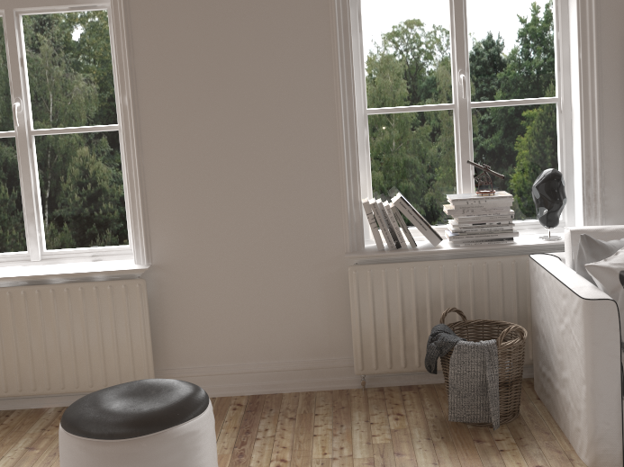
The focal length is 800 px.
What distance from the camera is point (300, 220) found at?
380 cm

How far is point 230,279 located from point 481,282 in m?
1.19

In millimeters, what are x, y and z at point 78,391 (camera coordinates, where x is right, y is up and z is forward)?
(-1110, -752, 3897)

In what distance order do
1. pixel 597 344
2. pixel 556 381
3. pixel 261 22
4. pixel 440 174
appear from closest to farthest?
pixel 597 344 → pixel 556 381 → pixel 261 22 → pixel 440 174

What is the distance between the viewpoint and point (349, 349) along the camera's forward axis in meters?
3.90

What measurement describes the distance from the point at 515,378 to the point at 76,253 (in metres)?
2.20

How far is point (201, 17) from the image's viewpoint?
3.66m

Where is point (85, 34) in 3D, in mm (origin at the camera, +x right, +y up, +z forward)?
(-1108, 973, 3894)

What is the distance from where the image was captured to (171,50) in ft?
12.1

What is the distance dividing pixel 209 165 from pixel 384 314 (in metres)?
1.08

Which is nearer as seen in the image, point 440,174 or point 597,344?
point 597,344

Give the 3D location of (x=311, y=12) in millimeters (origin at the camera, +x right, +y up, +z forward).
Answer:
(-5, 1023, 3640)

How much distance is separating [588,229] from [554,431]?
858mm

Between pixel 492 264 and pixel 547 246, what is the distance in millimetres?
267

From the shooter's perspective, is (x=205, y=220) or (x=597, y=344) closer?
(x=597, y=344)

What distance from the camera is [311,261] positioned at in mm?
3834

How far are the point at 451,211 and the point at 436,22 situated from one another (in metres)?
0.93

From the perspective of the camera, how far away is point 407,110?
3888 mm

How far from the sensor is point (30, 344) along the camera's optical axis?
12.7 ft

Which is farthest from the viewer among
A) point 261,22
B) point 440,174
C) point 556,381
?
point 440,174

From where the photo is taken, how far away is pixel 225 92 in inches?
146

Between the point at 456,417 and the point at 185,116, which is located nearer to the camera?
the point at 456,417

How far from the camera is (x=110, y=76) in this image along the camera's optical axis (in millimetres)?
3924
